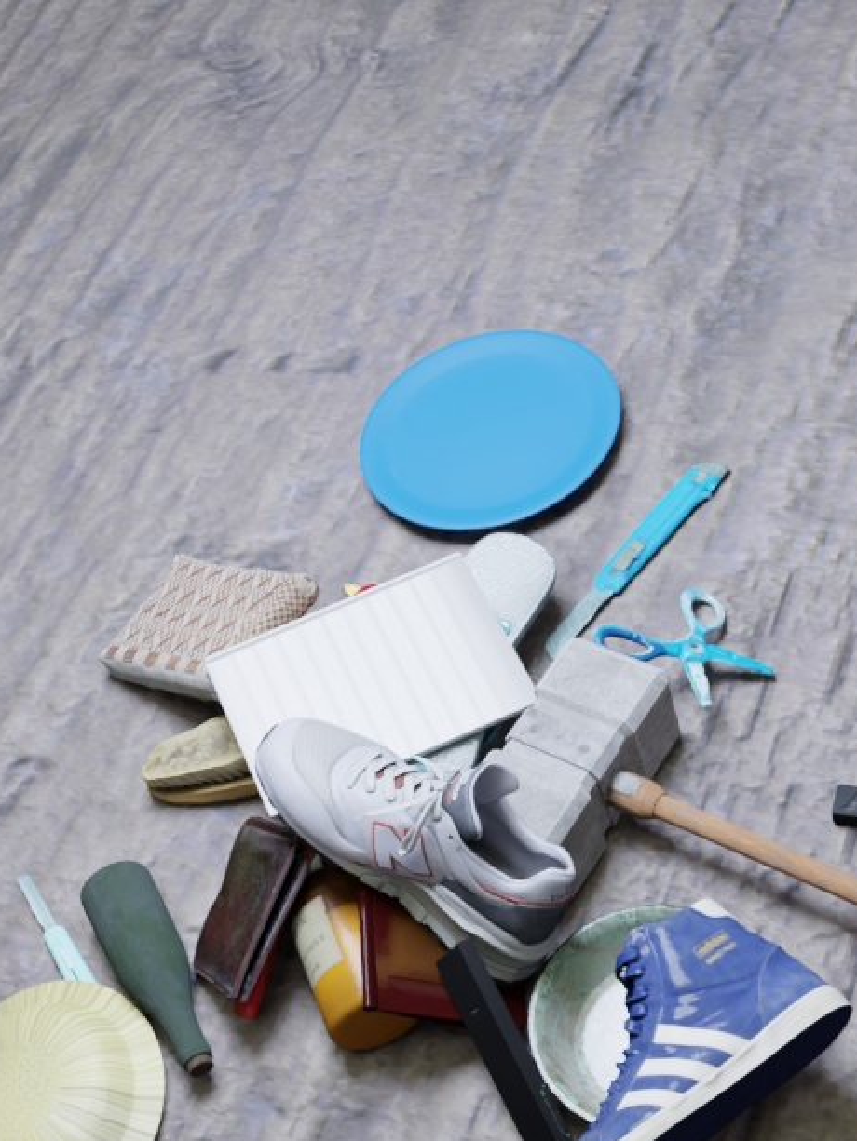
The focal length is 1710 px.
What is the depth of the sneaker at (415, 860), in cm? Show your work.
Edge pixels: (271, 728), (563, 939)
Real size across the view ≈ 23.3 cm
Size in pixels = sqrt((563 - 271)^2 + (939 - 728)^2) = 360 px
Distance = focal length * real size / size in pixels = 1710 * 23.3 / 360 = 110.7 cm
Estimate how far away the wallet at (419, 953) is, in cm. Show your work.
Edge pixels: (359, 912), (524, 1022)
Real size across the view ≈ 13.1 cm
Size in pixels = sqrt((524 - 359)^2 + (1022 - 912)^2) = 198 px
Distance = focal length * real size / size in pixels = 1710 * 13.1 / 198 = 113.1 cm
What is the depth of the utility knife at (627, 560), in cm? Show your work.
Edge pixels: (718, 462), (546, 647)
Real size across the view ≈ 19.7 cm
Size in pixels = sqrt((718 - 546)^2 + (647 - 462)^2) = 253 px
Distance = focal length * real size / size in pixels = 1710 * 19.7 / 253 = 133.2 cm
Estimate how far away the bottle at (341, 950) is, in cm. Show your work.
Edge pixels: (310, 880), (382, 1047)
Real size across the view ≈ 12.6 cm
Size in pixels = sqrt((382 - 310)^2 + (1047 - 880)^2) = 182 px
Distance = focal length * real size / size in pixels = 1710 * 12.6 / 182 = 118.4 cm
